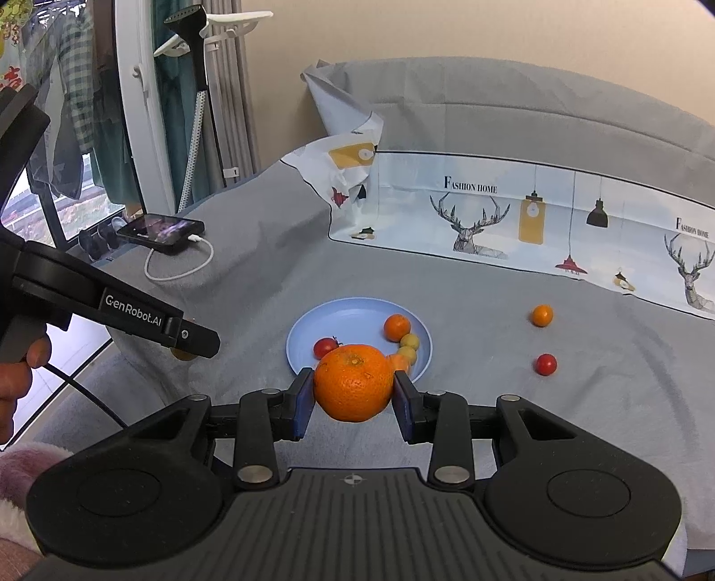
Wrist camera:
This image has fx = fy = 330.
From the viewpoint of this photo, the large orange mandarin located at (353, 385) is 0.120 m away.
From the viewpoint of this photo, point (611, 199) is 0.568 m away.
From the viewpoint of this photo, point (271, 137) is 1.071 m away.
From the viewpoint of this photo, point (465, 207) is 0.735 m away.
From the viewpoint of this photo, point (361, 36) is 0.753 m away.
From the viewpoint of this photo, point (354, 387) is 0.119 m away.
